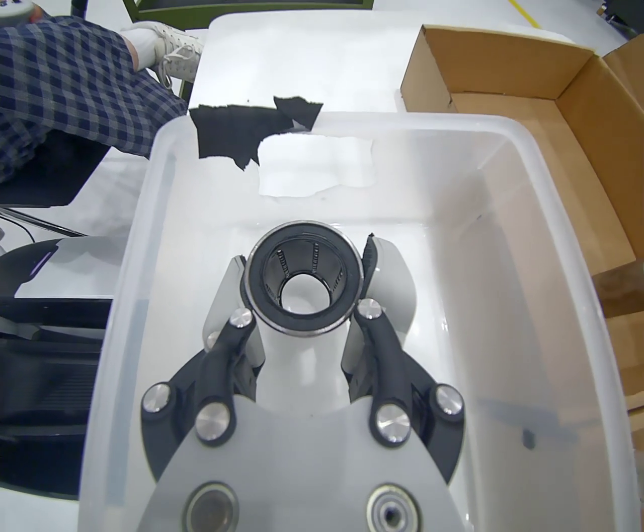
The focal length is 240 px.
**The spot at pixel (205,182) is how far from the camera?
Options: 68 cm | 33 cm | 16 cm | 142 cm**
16 cm

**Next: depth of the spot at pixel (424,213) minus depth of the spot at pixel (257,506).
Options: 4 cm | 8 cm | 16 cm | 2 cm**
16 cm

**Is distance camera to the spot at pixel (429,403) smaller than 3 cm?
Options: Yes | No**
No

